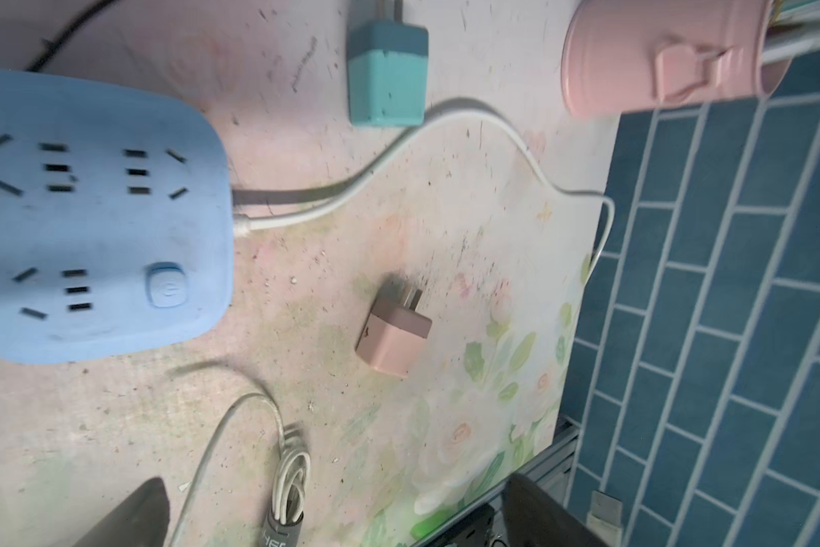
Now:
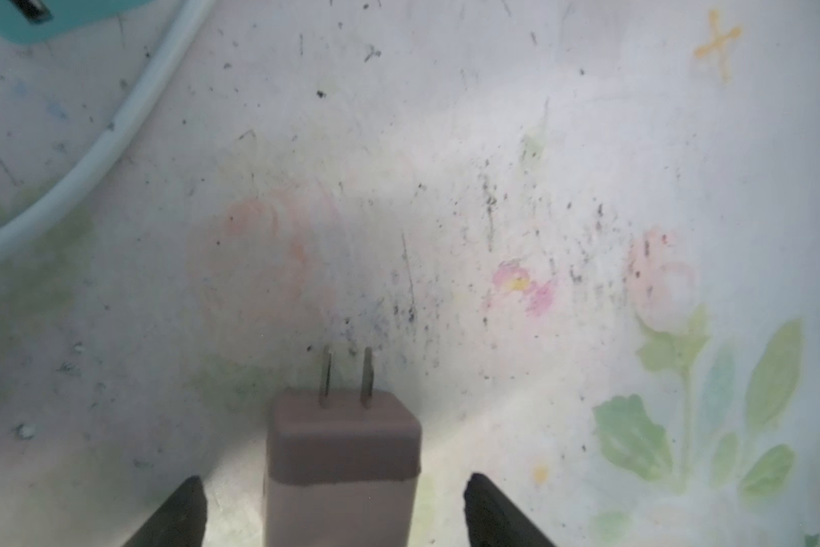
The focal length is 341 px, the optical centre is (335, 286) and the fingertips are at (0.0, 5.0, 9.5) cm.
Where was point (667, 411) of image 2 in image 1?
[487, 354]
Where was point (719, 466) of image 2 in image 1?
[495, 384]
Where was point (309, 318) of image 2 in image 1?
[396, 270]
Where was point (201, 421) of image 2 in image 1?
[350, 298]
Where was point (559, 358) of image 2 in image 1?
[463, 318]
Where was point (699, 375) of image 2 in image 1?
[500, 343]
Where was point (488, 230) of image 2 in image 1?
[459, 258]
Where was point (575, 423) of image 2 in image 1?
[459, 347]
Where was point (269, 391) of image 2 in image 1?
[374, 295]
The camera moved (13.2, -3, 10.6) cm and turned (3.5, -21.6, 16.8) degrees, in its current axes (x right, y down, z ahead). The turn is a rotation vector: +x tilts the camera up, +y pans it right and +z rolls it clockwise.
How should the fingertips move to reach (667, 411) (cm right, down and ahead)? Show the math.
Match in image 1: (487, 354)
Lens distortion: small
Corrected for the turn = (487, 354) rotated by (-3.5, 21.6, -16.8) degrees = (709, 315)
Parallax in y = 315 − 411 = -96 px
Pixels from centre = 315 − 286 = 29 px
Depth = (focal length × move down − pixels from centre × move ahead) ÷ parallax = (341 × (-3) − 29 × 10.6) ÷ (-96) = (-1023 − 307.4) ÷ (-96) = -1330.4 ÷ (-96) = 13.9 cm
Right of the camera ≈ 13.6 cm
Down from the camera ≈ 4.7 cm
Offset = (right, down, depth) − fingertips = (13.6, 4.7, 13.9) − (0.0, 5.0, 9.5) = (13.6, -0.3, 4.4) cm
Between the fingers? no
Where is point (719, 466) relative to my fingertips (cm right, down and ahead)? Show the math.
Match in image 1: (495, 384)
Lens distortion: small
Corrected for the turn = (495, 384) rotated by (-3.5, 21.6, -16.8) degrees = (739, 352)
Parallax in y = 352 − 466 = -114 px
Pixels from centre = 352 − 286 = 66 px
Depth = (focal length × move down − pixels from centre × move ahead) ÷ parallax = (341 × (-3) − 66 × 10.6) ÷ (-114) = (-1023 − 699.6) ÷ (-114) = -1722.6 ÷ (-114) = 15.1 cm
Right of the camera ≈ 17.1 cm
Down from the camera ≈ 7.4 cm
Offset = (right, down, depth) − fingertips = (17.1, 7.4, 15.1) − (0.0, 5.0, 9.5) = (17.1, 2.4, 5.6) cm
Between the fingers? no
